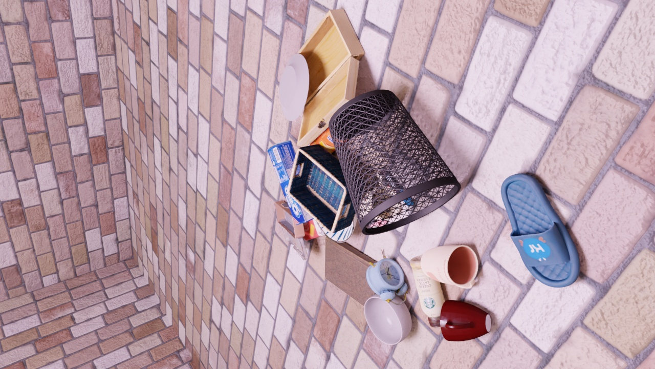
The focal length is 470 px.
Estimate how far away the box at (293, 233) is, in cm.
147.4
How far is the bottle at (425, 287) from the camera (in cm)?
108.0
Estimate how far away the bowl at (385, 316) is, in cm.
120.9
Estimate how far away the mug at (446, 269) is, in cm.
100.6
